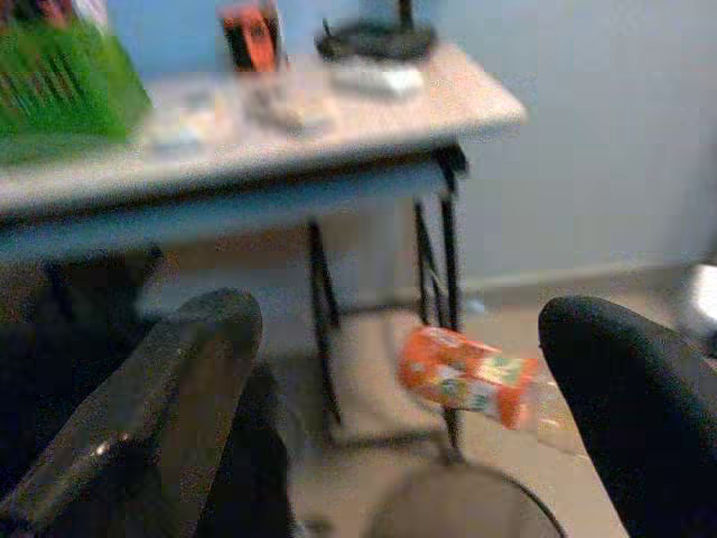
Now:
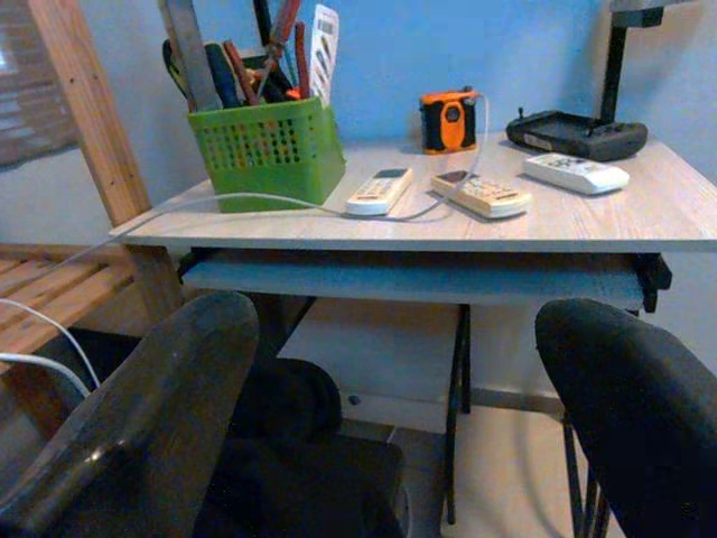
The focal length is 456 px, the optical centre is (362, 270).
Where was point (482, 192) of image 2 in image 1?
[291, 107]
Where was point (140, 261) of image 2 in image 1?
out of view
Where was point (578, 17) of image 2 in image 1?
out of view
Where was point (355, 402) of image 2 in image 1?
hidden
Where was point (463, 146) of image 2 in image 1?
[272, 63]
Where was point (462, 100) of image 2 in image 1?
[264, 16]
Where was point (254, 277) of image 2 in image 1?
[69, 237]
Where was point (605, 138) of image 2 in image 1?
[402, 41]
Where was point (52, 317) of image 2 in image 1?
out of view
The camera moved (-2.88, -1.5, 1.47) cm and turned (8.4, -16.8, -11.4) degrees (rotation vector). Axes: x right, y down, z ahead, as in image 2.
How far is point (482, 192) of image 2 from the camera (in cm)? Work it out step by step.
Match in image 1: (291, 107)
Lens distortion: small
Without the rotation = (291, 107) rotated by (-8.4, 16.8, 11.4) degrees = (451, 181)
Disparity in x = 451 − 482 = -31 px
Pixels from centre = 451 − 362 = 89 px
Depth = (focal length × move right − pixels from centre × move ahead) ÷ disparity = (456 × (-2.88) − 89 × 1.47) ÷ (-31) = (-1313.28 − 130.83) ÷ (-31) = -1444.11 ÷ (-31) = 46.6 cm
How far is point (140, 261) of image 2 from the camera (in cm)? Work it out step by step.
Match in image 1: out of view, so can't triangulate
Depth ≈ 60.9 cm
